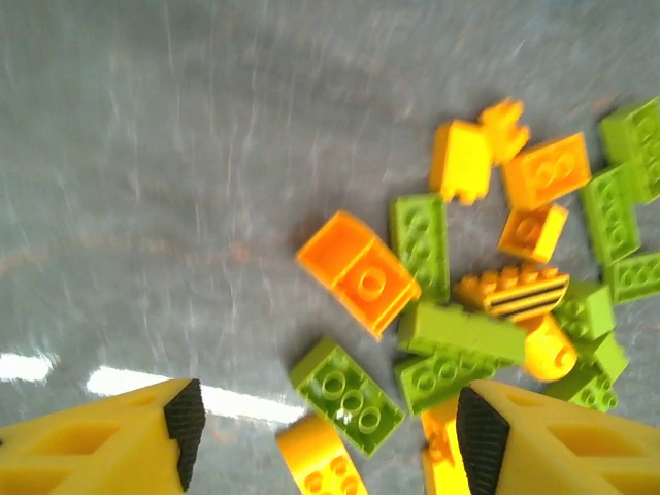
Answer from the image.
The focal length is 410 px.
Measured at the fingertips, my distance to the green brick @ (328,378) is 13 cm.
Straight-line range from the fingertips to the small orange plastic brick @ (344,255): 10 cm.
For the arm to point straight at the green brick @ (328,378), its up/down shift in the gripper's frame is 8 cm down.
